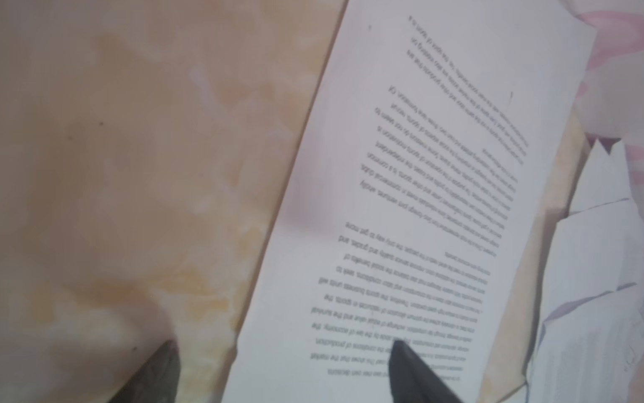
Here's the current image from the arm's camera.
Seen from the camera, pixel column 523, row 212 lies at a depth of 9 inches.
Seen from the camera, pixel column 566, row 204 lies at a depth of 11 inches.
Seen from the camera, pixel column 461, row 332 lies at a depth of 8 inches.
